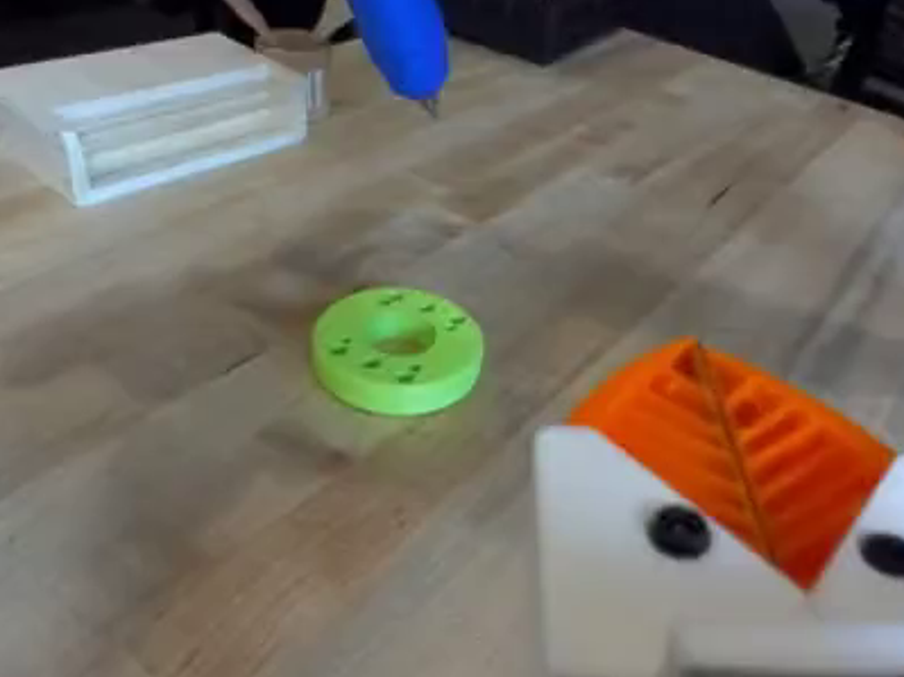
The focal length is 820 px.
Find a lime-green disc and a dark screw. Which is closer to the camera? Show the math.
Lime-green disc: at (395, 336), depth ≈ 45.4 cm
Dark screw: at (676, 526), depth ≈ 11.3 cm
Compare the depths: 11.3 < 45.4
Closer: dark screw
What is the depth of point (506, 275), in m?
0.534
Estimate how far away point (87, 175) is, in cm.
53.5
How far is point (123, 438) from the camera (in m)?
0.382
